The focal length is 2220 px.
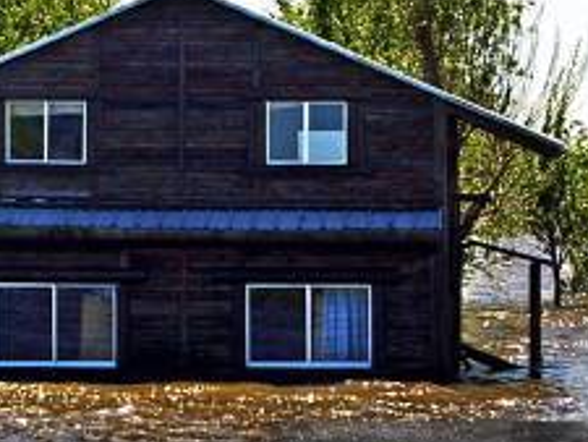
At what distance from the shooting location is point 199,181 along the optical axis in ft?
130

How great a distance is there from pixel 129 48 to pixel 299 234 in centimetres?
455

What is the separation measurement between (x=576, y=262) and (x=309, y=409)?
112 feet

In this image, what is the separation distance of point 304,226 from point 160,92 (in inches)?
140

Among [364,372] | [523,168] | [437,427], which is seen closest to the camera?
[437,427]

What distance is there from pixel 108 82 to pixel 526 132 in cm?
743

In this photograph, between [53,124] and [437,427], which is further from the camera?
[53,124]

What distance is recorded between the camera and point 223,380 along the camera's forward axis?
3927 centimetres

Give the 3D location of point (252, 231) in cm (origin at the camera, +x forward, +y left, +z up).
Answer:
(3875, 73, -18)

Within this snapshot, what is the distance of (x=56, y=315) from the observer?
39.5m

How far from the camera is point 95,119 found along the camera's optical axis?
130 feet

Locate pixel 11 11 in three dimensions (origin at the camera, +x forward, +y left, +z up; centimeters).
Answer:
(6120, 778, 578)

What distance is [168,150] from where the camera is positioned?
39619mm

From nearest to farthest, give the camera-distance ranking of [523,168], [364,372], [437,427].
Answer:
1. [437,427]
2. [364,372]
3. [523,168]

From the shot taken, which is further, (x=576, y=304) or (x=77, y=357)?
(x=576, y=304)

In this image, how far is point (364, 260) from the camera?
39.6m

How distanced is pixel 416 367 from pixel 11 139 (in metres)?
8.31

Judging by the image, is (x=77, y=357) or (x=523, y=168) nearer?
(x=77, y=357)

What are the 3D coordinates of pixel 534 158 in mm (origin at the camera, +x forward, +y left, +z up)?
(66400, -7070, 1834)

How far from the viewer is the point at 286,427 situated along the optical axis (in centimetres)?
3326

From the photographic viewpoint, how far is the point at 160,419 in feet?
111

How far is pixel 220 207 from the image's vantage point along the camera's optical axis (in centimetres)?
3961

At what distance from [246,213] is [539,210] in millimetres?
30632
